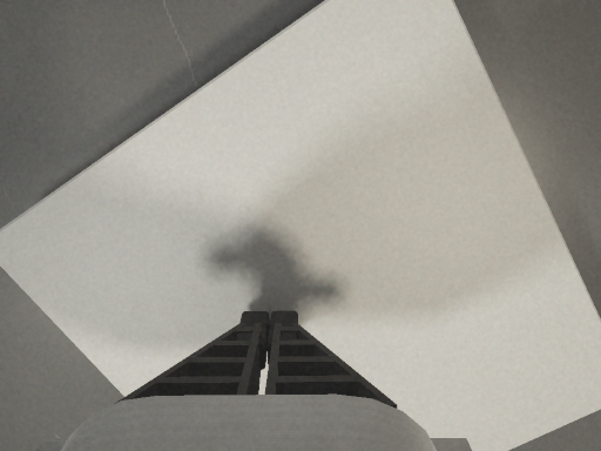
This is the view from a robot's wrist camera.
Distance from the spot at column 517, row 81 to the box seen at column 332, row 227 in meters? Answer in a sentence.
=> The distance of the box seen at column 332, row 227 from the spot at column 517, row 81 is about 0.083 m.
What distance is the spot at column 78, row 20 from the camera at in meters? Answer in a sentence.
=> The range from the camera to the spot at column 78, row 20 is 0.139 m.
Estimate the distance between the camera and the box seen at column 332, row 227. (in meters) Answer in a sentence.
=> The z-distance from the camera to the box seen at column 332, row 227 is 0.134 m.
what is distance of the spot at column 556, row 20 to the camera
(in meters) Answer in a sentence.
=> Relative to the camera, the spot at column 556, row 20 sits at a depth of 0.140 m.
